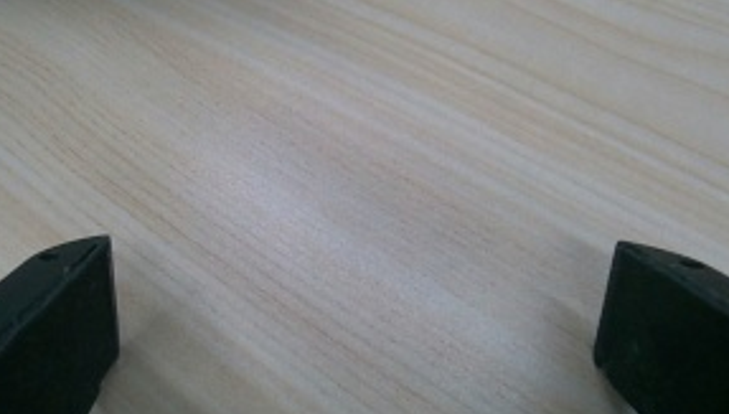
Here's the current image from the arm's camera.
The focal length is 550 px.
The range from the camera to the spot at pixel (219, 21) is 13.9 cm.
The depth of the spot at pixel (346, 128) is 12.6 cm.
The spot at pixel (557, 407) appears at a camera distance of 10.2 cm.
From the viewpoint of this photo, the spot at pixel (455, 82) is 13.5 cm away.
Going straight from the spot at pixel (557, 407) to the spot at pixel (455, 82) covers 7.4 cm.
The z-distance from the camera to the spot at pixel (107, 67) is 12.9 cm.
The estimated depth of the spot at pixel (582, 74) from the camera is 13.9 cm.
